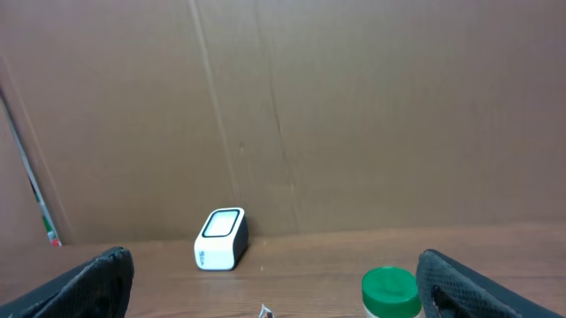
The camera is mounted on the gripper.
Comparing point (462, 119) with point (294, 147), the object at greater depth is point (294, 147).
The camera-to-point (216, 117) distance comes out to 67.4 centimetres.
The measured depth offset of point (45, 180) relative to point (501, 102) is 39.4 centimetres.
